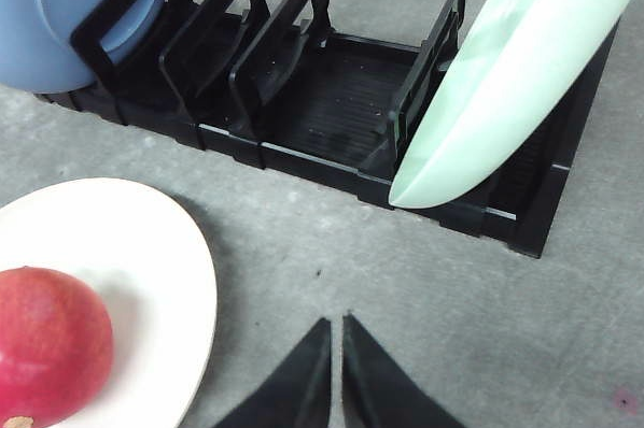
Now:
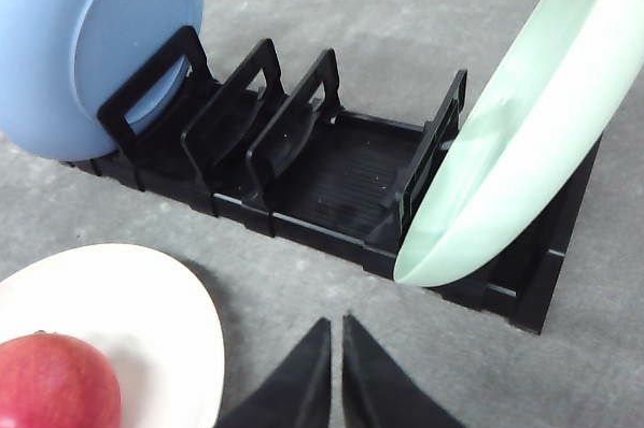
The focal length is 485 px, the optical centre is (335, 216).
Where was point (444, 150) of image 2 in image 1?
[442, 71]
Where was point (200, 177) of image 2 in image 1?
[183, 107]
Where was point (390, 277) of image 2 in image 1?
[385, 205]
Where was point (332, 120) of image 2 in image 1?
[322, 44]
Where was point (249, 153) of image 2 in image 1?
[232, 75]
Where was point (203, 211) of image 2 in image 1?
[189, 144]
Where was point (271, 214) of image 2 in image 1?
[261, 144]
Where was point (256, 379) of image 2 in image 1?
[250, 311]
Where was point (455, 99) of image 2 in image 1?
[453, 11]
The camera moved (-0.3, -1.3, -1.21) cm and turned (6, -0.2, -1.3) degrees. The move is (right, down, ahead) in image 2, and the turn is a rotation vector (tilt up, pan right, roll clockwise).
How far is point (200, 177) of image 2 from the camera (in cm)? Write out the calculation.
In image 1: (183, 107)
Lens distortion: small
Corrected for the turn = (183, 107) rotated by (-6, 0.2, 1.3) degrees = (189, 156)
Parallax in y = 156 - 177 = -21 px
Pixels from centre = 156 - 216 = -60 px
Depth = (focal length * move down - pixels from centre * move ahead) / parallax = (485 * (-1.3) - (-60) * (-1.21)) / (-21) = (-630.5 - 72.6) / (-21) = -703.1 / (-21) = 33.5 cm
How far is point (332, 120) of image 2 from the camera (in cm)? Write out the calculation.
In image 1: (322, 44)
Lens distortion: small
Corrected for the turn = (322, 44) rotated by (-6, 0.2, 1.3) degrees = (327, 99)
Parallax in y = 99 - 120 = -21 px
Pixels from centre = 99 - 216 = -117 px
Depth = (focal length * move down - pixels from centre * move ahead) / parallax = (485 * (-1.3) - (-117) * (-1.21)) / (-21) = (-630.5 - 141.57) / (-21) = -772.07 / (-21) = 36.8 cm
